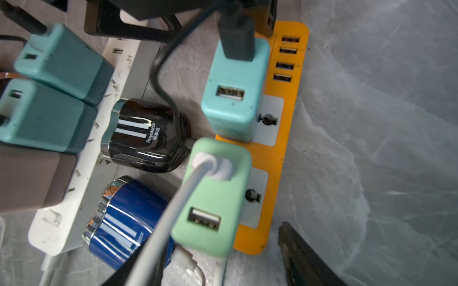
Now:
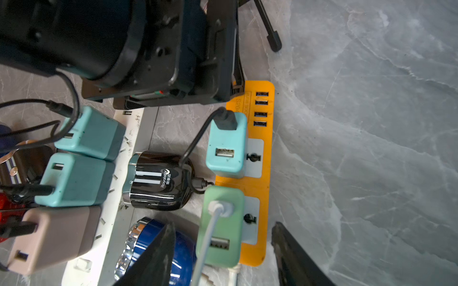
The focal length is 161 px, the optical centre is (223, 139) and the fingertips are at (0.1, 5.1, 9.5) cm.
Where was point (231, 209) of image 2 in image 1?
[228, 171]
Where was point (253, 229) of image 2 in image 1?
[255, 209]
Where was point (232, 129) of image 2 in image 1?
[246, 59]
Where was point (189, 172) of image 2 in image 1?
[182, 128]
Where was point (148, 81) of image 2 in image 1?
out of view
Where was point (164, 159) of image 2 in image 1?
[156, 111]
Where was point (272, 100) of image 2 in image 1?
[302, 49]
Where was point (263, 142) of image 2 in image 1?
[283, 102]
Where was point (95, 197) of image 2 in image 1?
[67, 143]
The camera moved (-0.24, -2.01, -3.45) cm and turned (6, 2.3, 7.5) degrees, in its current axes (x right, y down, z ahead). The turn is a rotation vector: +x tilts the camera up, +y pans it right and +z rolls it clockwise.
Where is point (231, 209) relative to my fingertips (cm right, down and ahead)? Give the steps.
Same point in image 1: (228, 171)
Lens distortion: small, but non-square pixels can throw off triangulation
Depth ≈ 9.2 cm
Right of the camera ≈ 0.4 cm
Down from the camera ≈ 3.7 cm
Offset = (right, down, depth) − fingertips = (0.4, 3.7, 9.2) − (0.1, 5.1, 9.5) = (0.3, -1.4, -0.3) cm
Between the fingers? maybe
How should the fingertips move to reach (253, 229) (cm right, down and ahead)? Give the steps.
Same point in image 1: (255, 209)
Lens distortion: small
Without the rotation = (255, 209) rotated by (-6, -2.3, -7.5) degrees = (260, 225)
Parallax in x = 260 − 253 = 7 px, too small to triangulate
Depth ≈ 13.1 cm
Right of the camera ≈ 2.4 cm
Down from the camera ≈ 6.8 cm
Offset = (right, down, depth) − fingertips = (2.4, 6.8, 13.1) − (0.1, 5.1, 9.5) = (2.3, 1.7, 3.6) cm
Between the fingers? no
